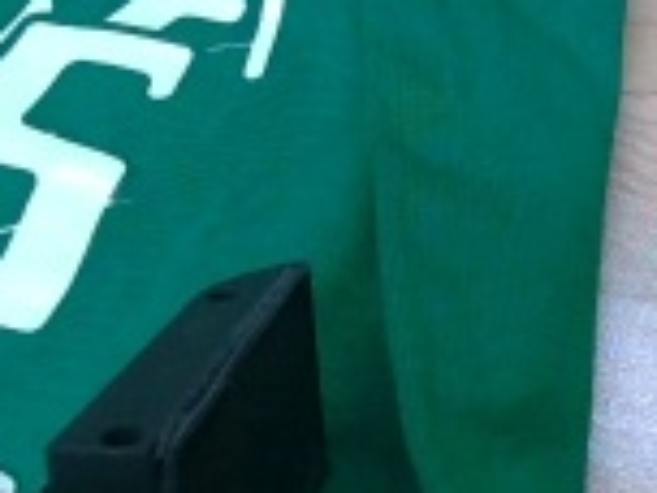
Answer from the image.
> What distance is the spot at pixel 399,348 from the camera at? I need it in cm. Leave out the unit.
8.8
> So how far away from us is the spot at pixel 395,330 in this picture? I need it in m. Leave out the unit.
0.089
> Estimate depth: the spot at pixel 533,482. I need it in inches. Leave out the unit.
3.2
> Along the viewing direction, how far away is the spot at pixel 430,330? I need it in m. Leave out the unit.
0.089
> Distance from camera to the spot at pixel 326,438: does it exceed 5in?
No
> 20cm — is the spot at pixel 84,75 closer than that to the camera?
Yes
